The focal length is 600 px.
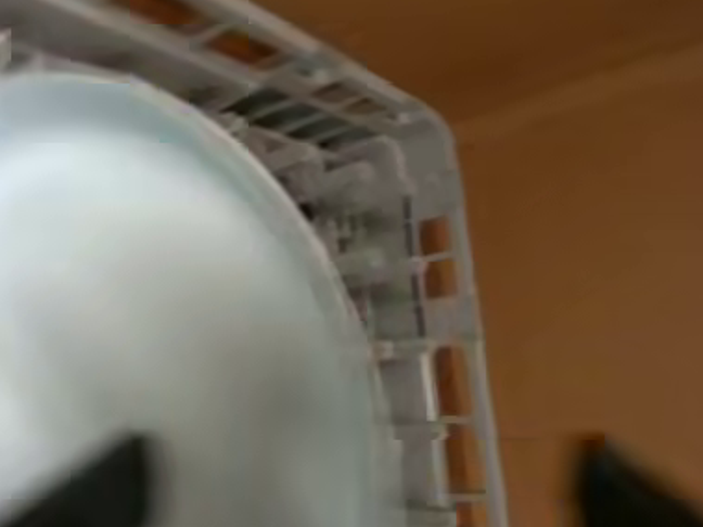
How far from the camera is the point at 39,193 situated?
0.552 ft

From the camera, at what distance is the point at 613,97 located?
1.623 ft

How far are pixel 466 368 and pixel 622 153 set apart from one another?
230 millimetres

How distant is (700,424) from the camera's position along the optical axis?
45.4 centimetres

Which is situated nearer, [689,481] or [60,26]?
[60,26]

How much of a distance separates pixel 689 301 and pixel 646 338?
4.3 cm

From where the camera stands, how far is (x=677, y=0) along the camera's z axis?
384 mm

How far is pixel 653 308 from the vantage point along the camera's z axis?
477mm

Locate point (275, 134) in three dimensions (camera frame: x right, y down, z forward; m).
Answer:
(-0.049, -0.084, 0.389)

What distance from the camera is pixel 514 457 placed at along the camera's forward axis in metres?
0.525

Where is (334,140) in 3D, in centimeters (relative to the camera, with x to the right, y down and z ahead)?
(-1.2, -8.7, 42.2)

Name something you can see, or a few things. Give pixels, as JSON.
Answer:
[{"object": "pale blue plate", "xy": [54, 314]}]

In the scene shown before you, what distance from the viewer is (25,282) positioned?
6.87 inches

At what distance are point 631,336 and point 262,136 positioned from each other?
0.333 m

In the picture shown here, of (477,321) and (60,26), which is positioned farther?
(477,321)

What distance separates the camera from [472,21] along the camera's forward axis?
15.43 inches

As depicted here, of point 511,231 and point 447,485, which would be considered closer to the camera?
point 447,485

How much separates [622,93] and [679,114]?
48 millimetres
